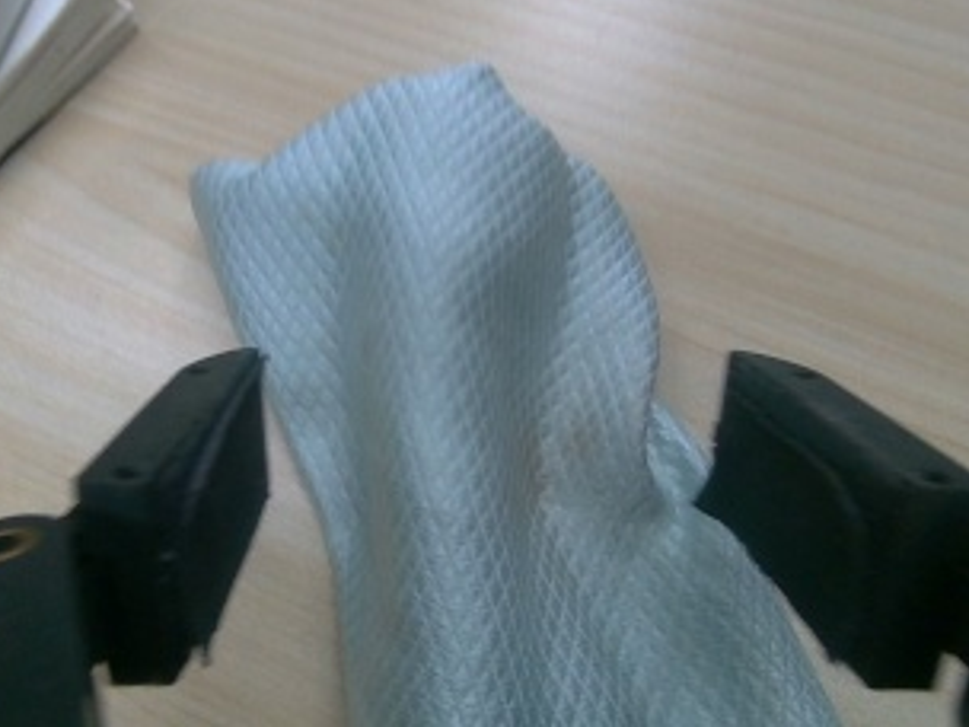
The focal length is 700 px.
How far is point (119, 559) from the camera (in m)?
0.060
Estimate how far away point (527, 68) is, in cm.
17.7
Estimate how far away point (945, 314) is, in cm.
15.0
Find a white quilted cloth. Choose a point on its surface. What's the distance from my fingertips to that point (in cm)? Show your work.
Where the fingertips would meet: at (480, 384), depth ≈ 11.2 cm
White quilted cloth: at (556, 604), depth ≈ 10.4 cm
Forward = object depth − fingertip depth = 10.4 − 11.2 = -0.8 cm
Right of the fingertips ≈ 1.1 cm
Down from the fingertips ≈ 3.3 cm
Distance = √(forward² + right² + down²) = √((-0.8)² + 1.1² + 3.3²) = 3.6 cm
